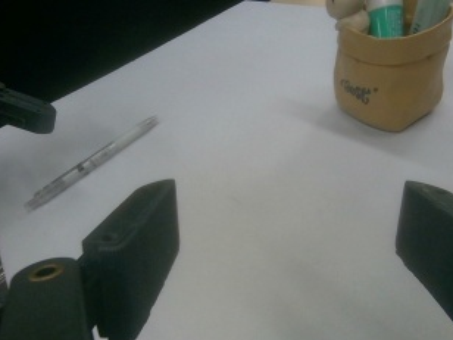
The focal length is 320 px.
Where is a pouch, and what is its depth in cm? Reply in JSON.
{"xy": [391, 81], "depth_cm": 22.1}
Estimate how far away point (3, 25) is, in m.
0.745
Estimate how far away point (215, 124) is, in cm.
31.9
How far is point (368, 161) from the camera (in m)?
0.238
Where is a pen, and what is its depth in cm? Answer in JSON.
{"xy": [88, 164], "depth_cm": 30.9}
